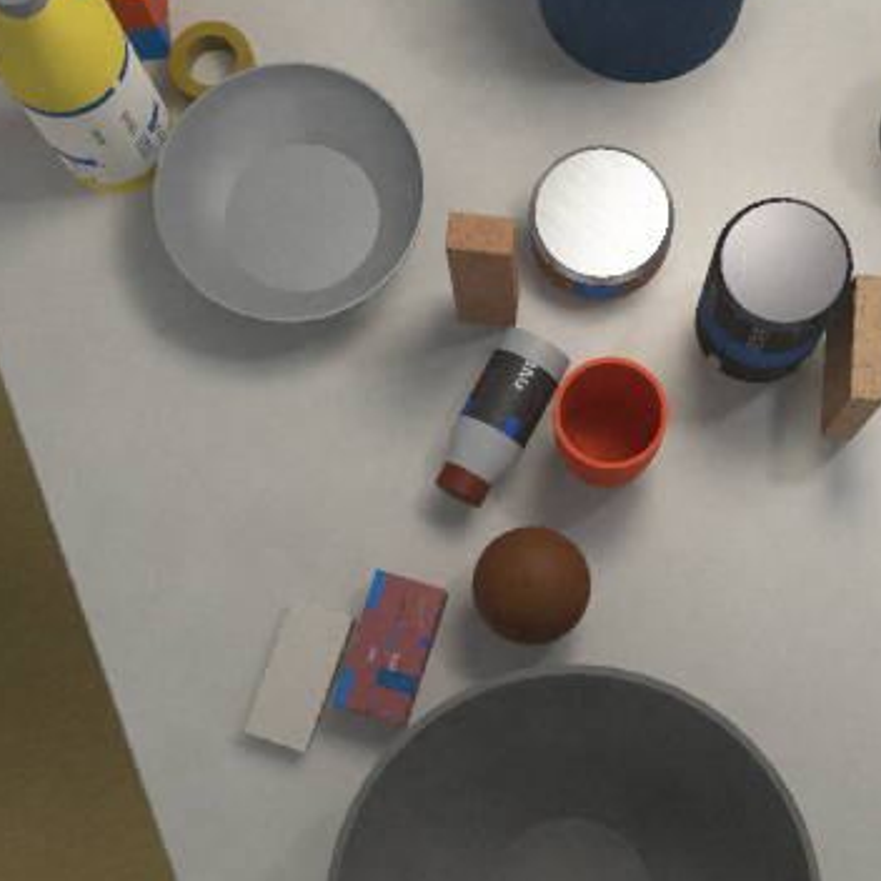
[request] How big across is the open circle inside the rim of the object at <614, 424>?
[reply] 2.2 inches
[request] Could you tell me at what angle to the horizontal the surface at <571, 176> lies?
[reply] 1 degree
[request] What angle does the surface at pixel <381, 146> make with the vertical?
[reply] 42 degrees
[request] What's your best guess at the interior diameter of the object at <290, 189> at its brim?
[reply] 6.0 inches
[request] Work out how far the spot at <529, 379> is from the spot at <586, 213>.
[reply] 4.2 inches
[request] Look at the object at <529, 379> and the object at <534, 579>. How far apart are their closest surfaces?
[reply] 0.9 inches
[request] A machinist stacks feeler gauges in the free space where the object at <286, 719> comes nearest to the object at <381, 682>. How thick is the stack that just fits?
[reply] 0.2 inches
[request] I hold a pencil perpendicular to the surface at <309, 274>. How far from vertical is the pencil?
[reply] 0 degrees
